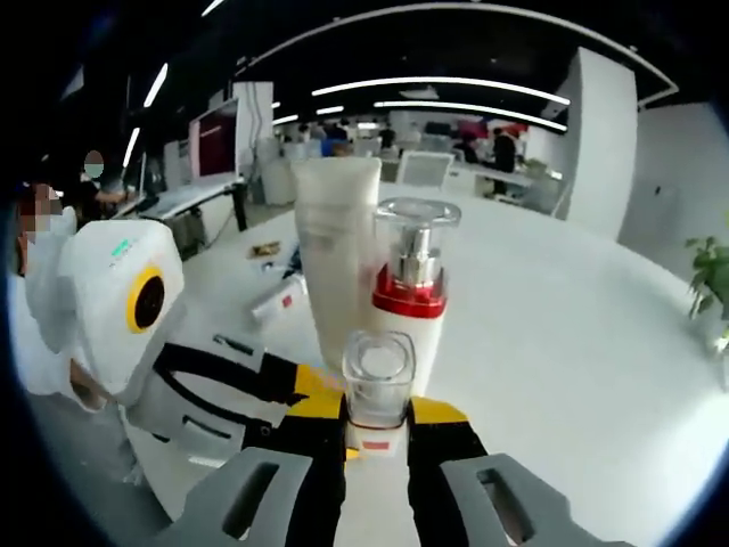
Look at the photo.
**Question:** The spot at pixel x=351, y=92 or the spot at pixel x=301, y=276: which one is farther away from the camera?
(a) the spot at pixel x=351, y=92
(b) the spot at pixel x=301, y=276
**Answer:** (a) the spot at pixel x=351, y=92

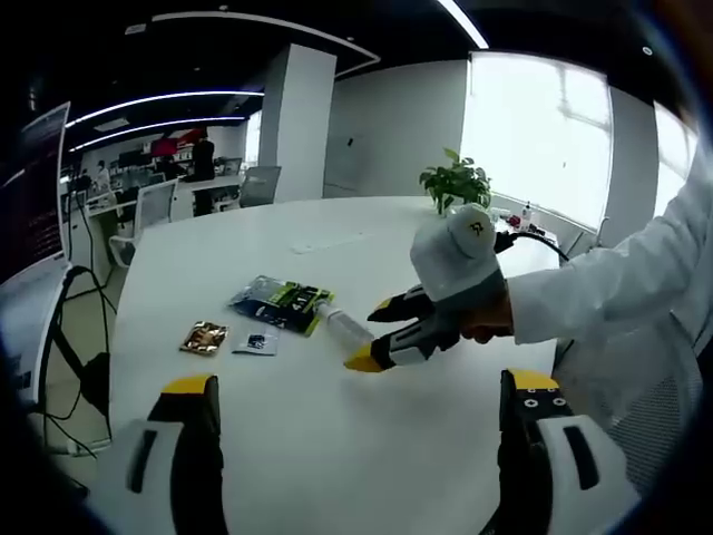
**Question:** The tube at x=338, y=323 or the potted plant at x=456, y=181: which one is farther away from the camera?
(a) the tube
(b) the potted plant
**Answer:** (b) the potted plant

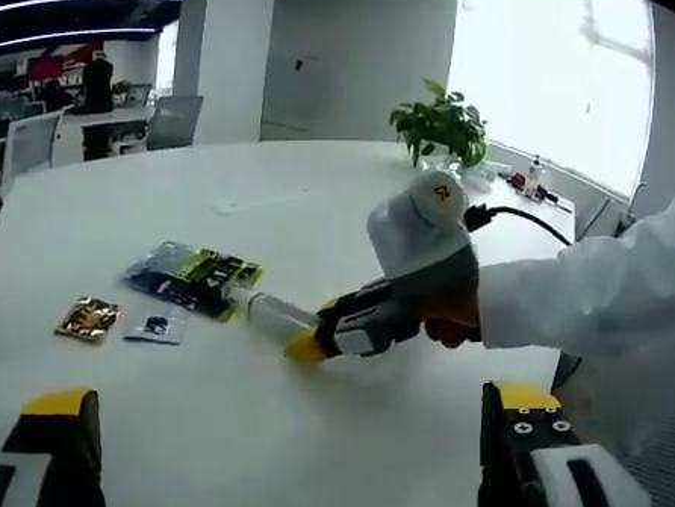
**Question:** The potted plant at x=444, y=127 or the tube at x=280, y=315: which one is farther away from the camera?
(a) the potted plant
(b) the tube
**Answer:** (a) the potted plant

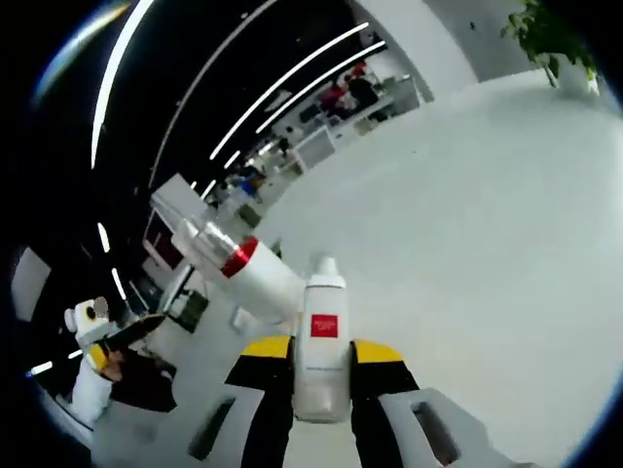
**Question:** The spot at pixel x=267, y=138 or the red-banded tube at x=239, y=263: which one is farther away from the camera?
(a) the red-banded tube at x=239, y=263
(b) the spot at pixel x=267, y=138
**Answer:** (b) the spot at pixel x=267, y=138

